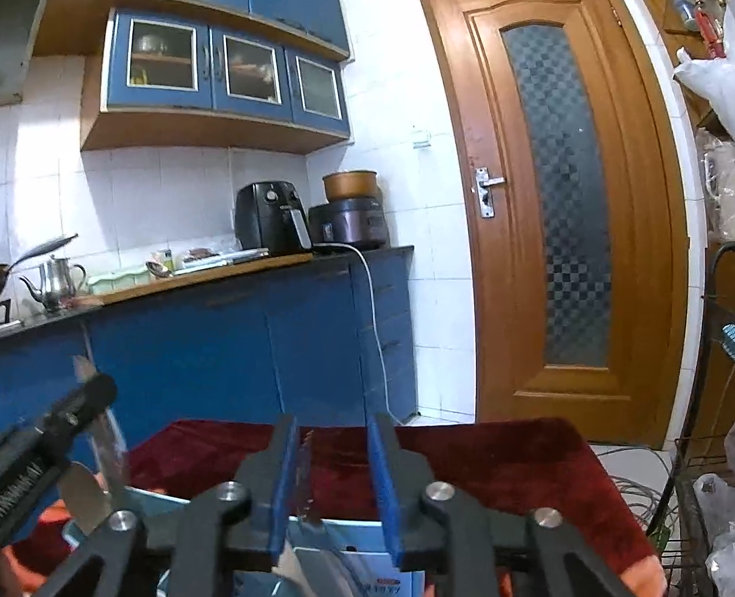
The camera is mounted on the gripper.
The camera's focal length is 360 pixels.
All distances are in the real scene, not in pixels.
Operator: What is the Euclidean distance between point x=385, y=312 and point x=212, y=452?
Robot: approximately 1.05 m
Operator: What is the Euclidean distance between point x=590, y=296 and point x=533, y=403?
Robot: approximately 0.46 m
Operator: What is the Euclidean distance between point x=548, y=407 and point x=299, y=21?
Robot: approximately 1.82 m
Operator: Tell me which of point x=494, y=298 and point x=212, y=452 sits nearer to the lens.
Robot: point x=212, y=452
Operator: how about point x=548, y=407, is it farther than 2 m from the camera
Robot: nope
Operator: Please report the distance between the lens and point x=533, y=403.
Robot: approximately 1.25 m
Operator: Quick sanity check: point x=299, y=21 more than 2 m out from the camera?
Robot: nope
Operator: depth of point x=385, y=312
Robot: approximately 1.39 m
